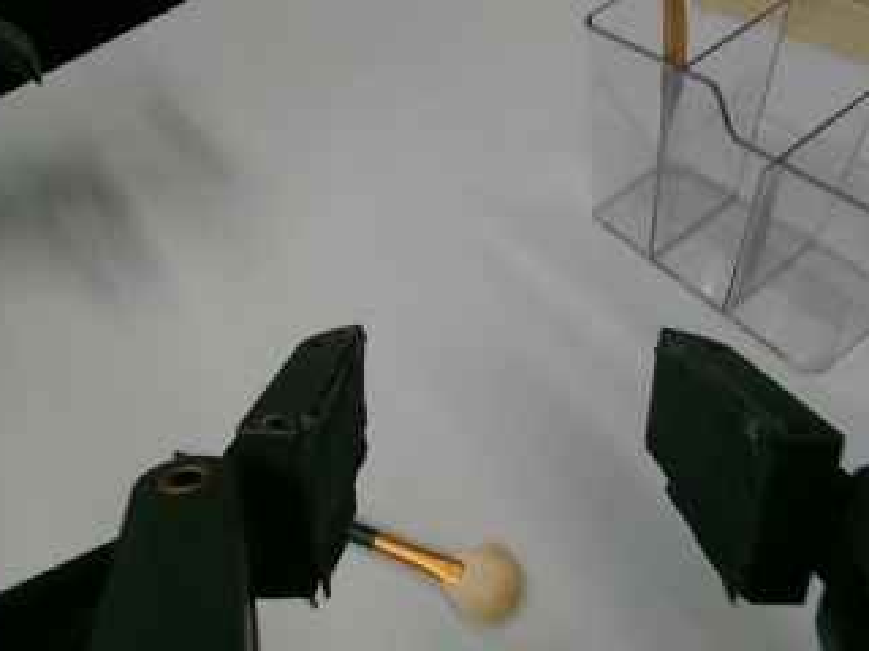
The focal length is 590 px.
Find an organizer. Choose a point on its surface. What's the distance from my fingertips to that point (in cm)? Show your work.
Where the fingertips would meet: pixel (497, 360), depth ≈ 11.2 cm
Organizer: pixel (783, 161), depth ≈ 18.7 cm
Forward = object depth - fingertip depth = 18.7 - 11.2 = 7.5 cm
Right of the fingertips ≈ 9.7 cm
Down from the fingertips ≈ -5.9 cm
Distance = sqrt(forward^2 + right^2 + down^2) = sqrt(7.5^2 + 9.7^2 + (-5.9)^2) = 13.6 cm
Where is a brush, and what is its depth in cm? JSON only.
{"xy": [482, 576], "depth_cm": 20.8}
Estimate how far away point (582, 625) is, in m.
0.197
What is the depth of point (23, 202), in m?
0.416
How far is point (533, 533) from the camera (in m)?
0.218
